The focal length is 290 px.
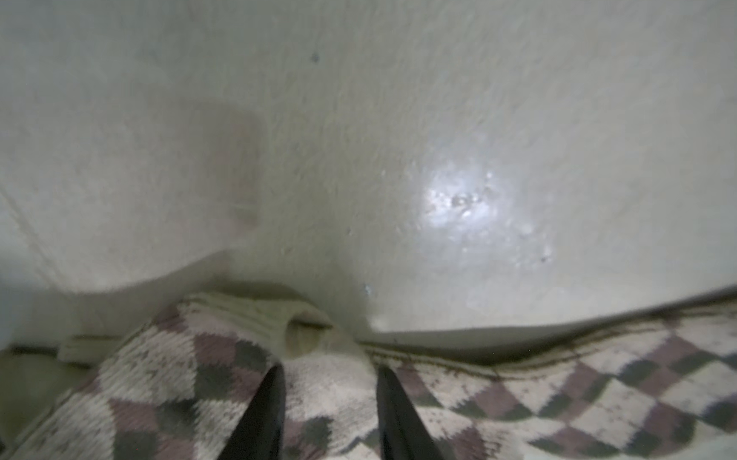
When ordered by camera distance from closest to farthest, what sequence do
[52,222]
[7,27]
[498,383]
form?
[7,27] → [52,222] → [498,383]

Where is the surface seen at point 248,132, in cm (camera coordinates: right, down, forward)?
(-2.7, -2.0, 6.0)

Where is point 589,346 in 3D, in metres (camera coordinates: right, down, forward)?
(0.071, 0.035, 0.102)

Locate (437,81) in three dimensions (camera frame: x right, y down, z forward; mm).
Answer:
(13, -28, 58)

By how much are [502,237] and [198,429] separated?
11.6 cm

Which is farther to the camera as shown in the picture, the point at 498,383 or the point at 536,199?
the point at 498,383

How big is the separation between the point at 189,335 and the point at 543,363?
117mm

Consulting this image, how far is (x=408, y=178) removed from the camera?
6.8 centimetres

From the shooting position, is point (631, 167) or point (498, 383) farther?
point (498, 383)

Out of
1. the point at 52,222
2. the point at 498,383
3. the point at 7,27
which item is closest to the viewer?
the point at 7,27

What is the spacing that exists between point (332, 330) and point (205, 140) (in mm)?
63

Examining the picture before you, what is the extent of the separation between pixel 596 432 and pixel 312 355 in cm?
11.5

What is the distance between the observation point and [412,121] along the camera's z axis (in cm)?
6.2

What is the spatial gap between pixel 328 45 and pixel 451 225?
0.049 metres

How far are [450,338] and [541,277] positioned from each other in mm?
33

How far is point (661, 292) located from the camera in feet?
0.307

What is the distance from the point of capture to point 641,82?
0.202 ft

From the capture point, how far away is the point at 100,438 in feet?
0.287

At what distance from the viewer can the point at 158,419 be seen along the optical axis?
0.092m

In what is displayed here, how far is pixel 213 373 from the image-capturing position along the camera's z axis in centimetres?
9.2

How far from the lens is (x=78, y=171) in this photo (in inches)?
2.41

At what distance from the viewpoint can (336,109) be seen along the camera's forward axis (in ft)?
0.194

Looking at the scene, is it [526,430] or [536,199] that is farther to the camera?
[526,430]
